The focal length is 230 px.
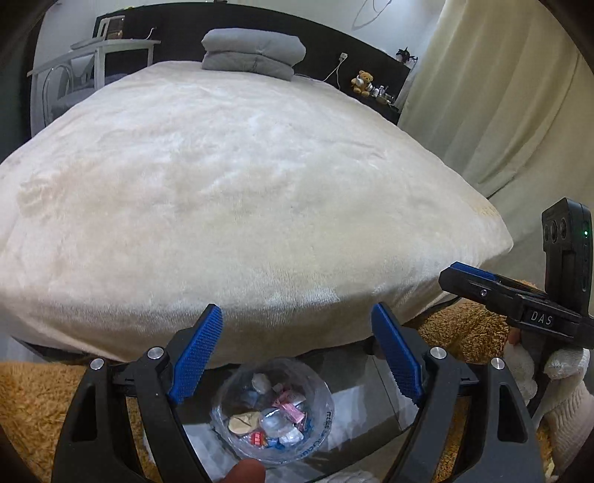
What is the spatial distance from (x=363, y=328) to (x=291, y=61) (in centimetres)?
162.2

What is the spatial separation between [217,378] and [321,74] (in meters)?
2.204

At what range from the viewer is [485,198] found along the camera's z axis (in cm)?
59.5

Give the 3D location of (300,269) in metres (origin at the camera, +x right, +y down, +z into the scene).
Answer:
(0.002, 0.021, 0.218)

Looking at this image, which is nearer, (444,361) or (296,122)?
(444,361)

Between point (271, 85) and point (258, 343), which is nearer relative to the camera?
point (258, 343)

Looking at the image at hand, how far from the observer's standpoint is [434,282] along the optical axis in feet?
1.044

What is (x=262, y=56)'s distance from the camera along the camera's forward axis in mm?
1073

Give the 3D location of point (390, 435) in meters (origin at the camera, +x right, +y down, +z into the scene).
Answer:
(0.281, 0.571, 0.484)

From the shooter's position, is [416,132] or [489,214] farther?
[416,132]

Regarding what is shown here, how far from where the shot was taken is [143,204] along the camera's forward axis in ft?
0.601

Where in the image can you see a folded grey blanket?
[254, 49]

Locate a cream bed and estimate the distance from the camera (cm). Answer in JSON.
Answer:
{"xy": [237, 193], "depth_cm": 23.5}

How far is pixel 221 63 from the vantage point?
3.385ft

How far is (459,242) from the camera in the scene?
1.185 feet

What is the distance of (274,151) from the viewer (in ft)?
1.045

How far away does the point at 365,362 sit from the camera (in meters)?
0.649

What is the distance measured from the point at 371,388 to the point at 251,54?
179.4 cm

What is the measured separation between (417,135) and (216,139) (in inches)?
77.13
